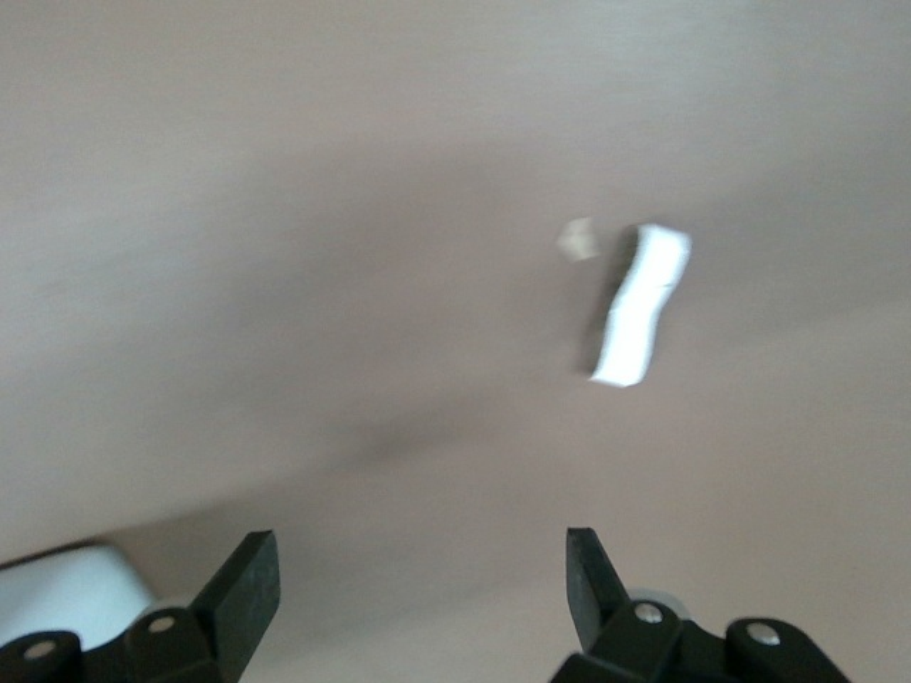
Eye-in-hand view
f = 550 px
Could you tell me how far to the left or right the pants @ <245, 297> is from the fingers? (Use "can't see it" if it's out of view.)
can't see it
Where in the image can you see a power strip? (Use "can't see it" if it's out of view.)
can't see it
Locate the strip with one point. (Use "can't see it" if it's out of view.)
<642, 305>
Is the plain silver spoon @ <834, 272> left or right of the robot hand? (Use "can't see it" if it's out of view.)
can't see it
